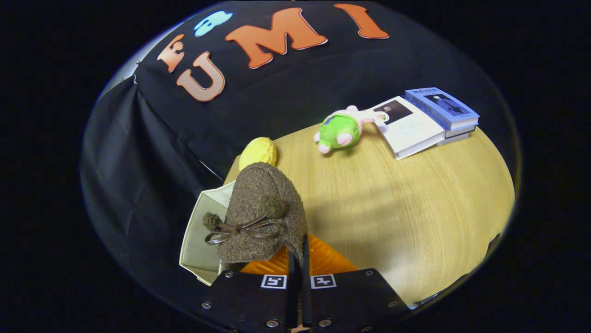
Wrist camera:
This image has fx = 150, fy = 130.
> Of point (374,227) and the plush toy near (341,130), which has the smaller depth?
point (374,227)
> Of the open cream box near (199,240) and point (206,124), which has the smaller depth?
open cream box near (199,240)
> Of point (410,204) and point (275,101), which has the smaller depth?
point (410,204)
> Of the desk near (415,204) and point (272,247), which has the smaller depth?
point (272,247)
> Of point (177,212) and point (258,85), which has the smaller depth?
point (258,85)
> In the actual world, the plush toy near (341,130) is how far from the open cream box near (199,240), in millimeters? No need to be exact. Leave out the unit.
511
